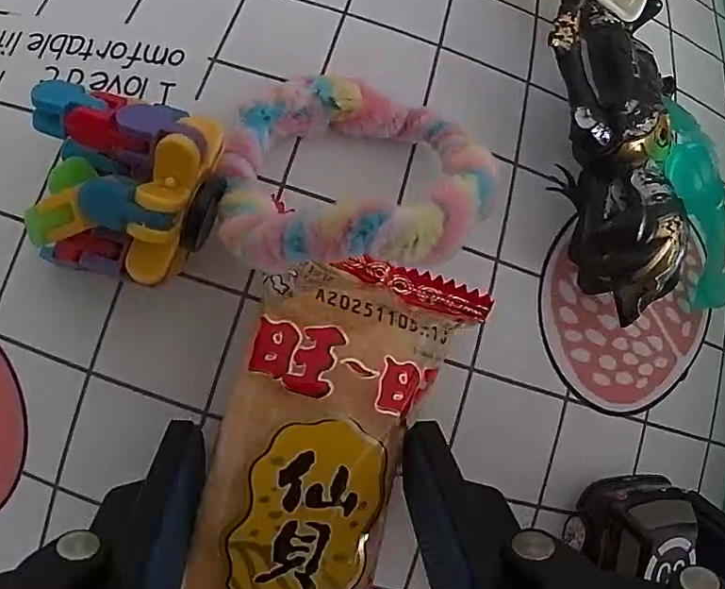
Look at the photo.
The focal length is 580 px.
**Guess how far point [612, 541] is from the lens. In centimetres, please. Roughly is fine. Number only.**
13

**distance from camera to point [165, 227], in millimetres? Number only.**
114

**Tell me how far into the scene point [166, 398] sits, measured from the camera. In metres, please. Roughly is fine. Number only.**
0.13

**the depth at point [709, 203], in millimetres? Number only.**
136

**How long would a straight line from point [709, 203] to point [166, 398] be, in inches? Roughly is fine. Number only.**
6

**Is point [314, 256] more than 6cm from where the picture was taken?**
yep

